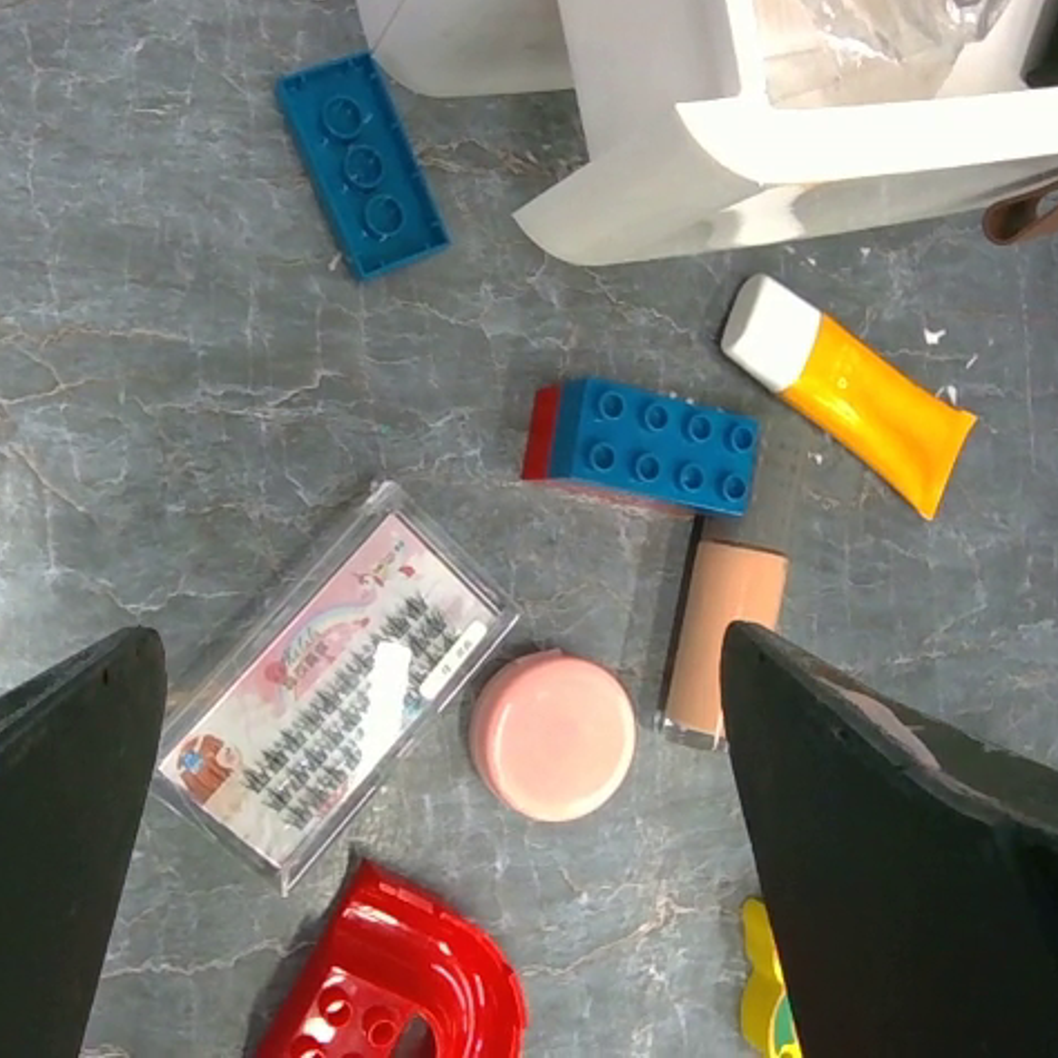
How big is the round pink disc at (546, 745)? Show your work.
Actual size ≈ 5.3 cm
Edges: (515, 809), (588, 664)
Size in pixels = sqrt((588 - 515)^2 + (809 - 664)^2) = 162 px
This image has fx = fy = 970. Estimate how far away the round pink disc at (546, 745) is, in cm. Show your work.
Depth = focal length * actual size / size in pixels = 970 * 5.3 / 162 = 31.7 cm
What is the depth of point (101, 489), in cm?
28.4
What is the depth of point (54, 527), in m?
0.28
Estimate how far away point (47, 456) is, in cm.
27.9
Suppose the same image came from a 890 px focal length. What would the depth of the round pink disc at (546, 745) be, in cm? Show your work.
Depth = focal length * actual size / size in pixels = 890 * 5.3 / 162 = 29.1 cm
